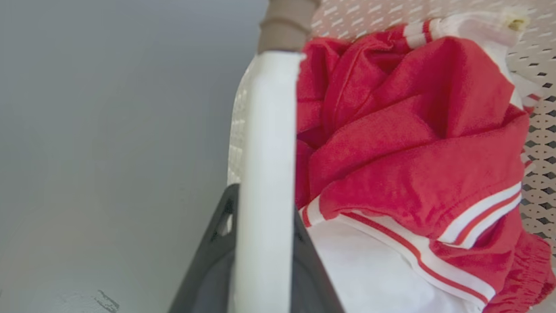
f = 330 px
**Question:** Range to the spot at (172, 76) in centimeters? Format: JSON
**Answer:** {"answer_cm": 29}

**Question:** From the camera's point of view, which is nearer: the spot at (349, 136) or the spot at (21, 235)? Format: JSON
**Answer:** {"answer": "spot at (349, 136)"}

**Question:** What's the distance from my viewpoint to the spot at (32, 228) in centimeters? Format: JSON
**Answer:** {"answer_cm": 25}

**Question:** Distance between the spot at (349, 136) and the spot at (21, 235) please
(in centimeters) Format: JSON
**Answer:** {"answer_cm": 26}

**Question:** Note to self: check how much farther the spot at (7, 88) is from the camera than the spot at (430, 251). (in centimeters) Format: JSON
**Answer:** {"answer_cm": 8}

**Question:** I want to know how far the spot at (324, 149) is from the camera. (in centimeters) Format: JSON
**Answer:** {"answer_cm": 17}

**Question:** How far is the spot at (172, 76) located from the spot at (32, 228) in centimeters? Format: JSON
**Answer:** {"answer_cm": 17}

